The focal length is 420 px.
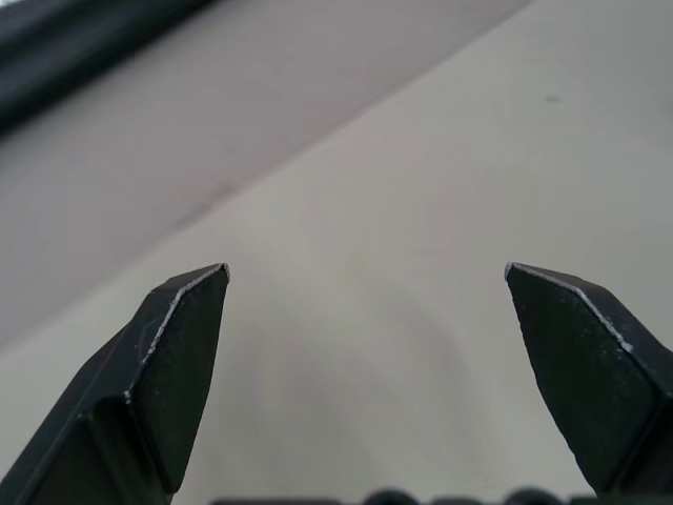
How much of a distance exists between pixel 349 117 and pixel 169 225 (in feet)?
0.362

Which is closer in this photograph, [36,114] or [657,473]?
[657,473]

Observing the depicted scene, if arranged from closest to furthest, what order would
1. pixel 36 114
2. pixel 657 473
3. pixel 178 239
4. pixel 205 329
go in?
pixel 657 473 → pixel 205 329 → pixel 178 239 → pixel 36 114

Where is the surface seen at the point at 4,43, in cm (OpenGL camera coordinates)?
(-24.2, 15.1, -29.6)

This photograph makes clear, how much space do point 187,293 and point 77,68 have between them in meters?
0.306

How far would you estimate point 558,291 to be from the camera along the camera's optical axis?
7.9cm

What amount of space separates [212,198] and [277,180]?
3.3 centimetres

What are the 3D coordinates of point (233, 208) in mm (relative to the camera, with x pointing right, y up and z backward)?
(-49, 20, -195)

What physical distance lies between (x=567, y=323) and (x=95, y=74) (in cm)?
35.5

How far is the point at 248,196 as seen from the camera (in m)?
0.199

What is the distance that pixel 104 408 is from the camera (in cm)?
5.7

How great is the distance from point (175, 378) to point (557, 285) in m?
0.073

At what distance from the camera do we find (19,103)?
0.897ft

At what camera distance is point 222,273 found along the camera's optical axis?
0.093 m

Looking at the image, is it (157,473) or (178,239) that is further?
(178,239)

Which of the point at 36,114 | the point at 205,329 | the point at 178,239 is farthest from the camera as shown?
the point at 36,114

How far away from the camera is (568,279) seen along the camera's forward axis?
0.081 meters

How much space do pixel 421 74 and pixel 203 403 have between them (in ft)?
0.739

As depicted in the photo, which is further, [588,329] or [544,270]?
[544,270]

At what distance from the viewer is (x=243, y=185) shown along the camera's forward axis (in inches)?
8.07

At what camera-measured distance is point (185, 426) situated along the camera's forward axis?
0.072 m

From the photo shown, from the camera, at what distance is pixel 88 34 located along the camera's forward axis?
0.307 metres

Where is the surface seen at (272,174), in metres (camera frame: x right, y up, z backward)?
(-0.033, 0.039, -0.206)
